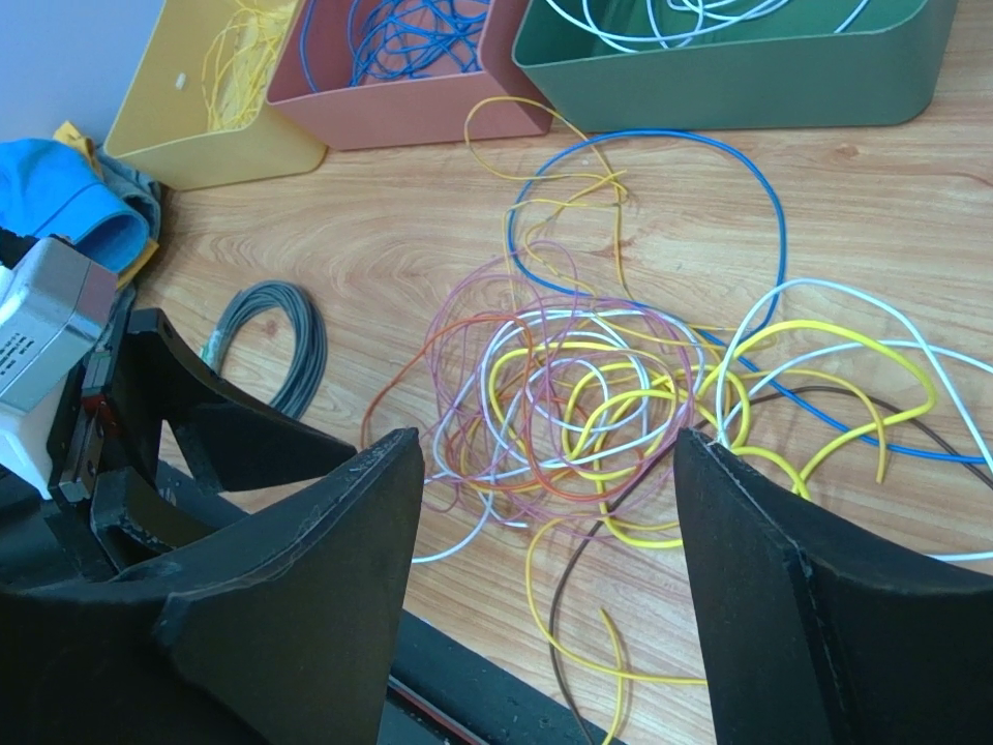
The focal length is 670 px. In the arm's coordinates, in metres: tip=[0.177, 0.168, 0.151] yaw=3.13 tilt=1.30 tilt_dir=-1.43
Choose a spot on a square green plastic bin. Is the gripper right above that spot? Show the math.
Square green plastic bin: at (770, 73)
Where the gripper would land: (727, 528)
Gap right in the picture ≈ 0.049 m
Gap up in the picture ≈ 0.171 m
Picture right, in the arm's axes = (cos(yaw), sin(yaw)) = (cos(3.13), sin(3.13)) = (-1.000, 0.012)
Picture up, in the arm's axes = (-sin(yaw), cos(yaw)) = (-0.012, -1.000)
Move = gap right · picture right + gap up · picture up = 0.049 · (-1.000, 0.012) + 0.171 · (-0.012, -1.000) = (-0.051, -0.170) m
New position = tip + move = (0.177, 0.168) + (-0.051, -0.170) = (0.126, -0.002) m
Distance to move = √((-0.051)² + (-0.170)²) = 0.177 m
Lined up (within 0.02 m)? 0.177 ≥ 0.02, so no
